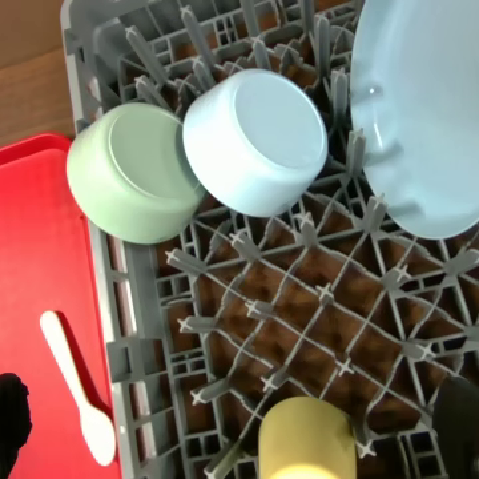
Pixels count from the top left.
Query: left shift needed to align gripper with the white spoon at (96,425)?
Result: yes
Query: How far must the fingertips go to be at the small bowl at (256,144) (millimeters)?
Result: Around 234 mm to the small bowl at (256,144).
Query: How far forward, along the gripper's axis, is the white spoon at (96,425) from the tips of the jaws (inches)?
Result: 8.6 in.
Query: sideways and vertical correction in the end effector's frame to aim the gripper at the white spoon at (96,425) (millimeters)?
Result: Move the gripper 126 mm left and 252 mm down.
